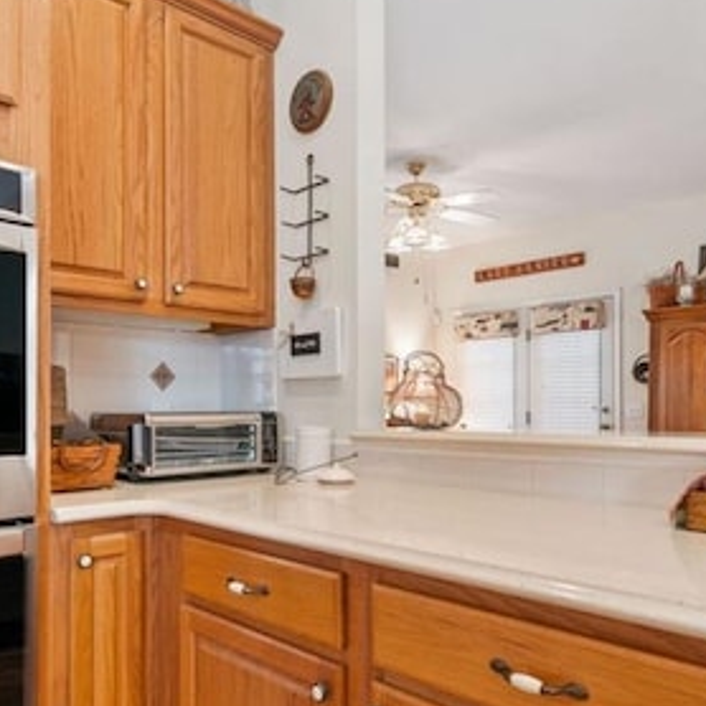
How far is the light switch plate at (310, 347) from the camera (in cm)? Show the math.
Opposite edges: (310, 306), (310, 379)
Real size ≈ 21.4 cm
Size in the image = 379 − 306 = 73 px
Focal length ≈ 710 px
Distance = focal length × real size ÷ size in the image = 710 × 21.4 ÷ 73 = 208.1 cm
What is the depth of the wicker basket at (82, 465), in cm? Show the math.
Opposite edges: (50, 463), (119, 463)
Real size ≈ 16.6 cm
Size in the image = 119 − 50 = 69 px
Distance = focal length × real size ÷ size in the image = 710 × 16.6 ÷ 69 = 170.8 cm
